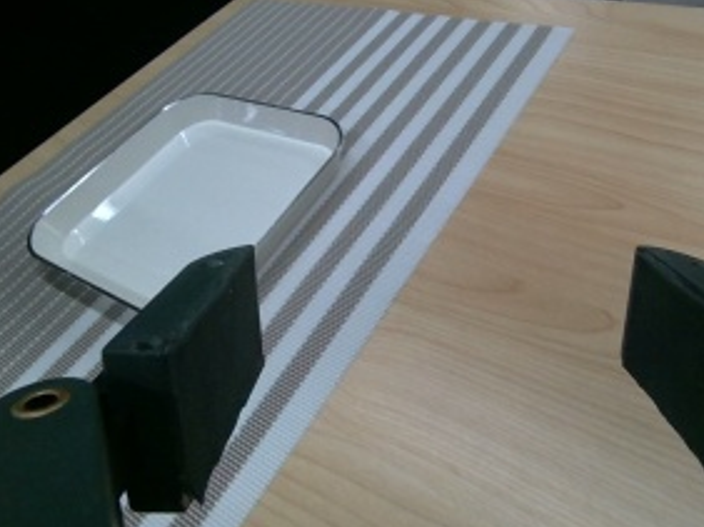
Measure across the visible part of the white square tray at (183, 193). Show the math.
True size ≈ 15.3 cm
Edge pixels: (86, 282), (289, 111)
Apparent size = √((289 − 86)² + (282 − 111)²) = 265 px
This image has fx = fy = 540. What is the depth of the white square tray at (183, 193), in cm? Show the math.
Distance from the camera = focal length × true size / apparent size = 540 × 15.3 / 265 = 31.2 cm
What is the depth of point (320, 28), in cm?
43.2
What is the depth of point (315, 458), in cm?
20.9
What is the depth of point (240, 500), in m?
0.204
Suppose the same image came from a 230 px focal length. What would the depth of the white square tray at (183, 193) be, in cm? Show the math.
Distance from the camera = focal length × true size / apparent size = 230 × 15.3 / 265 = 13.3 cm
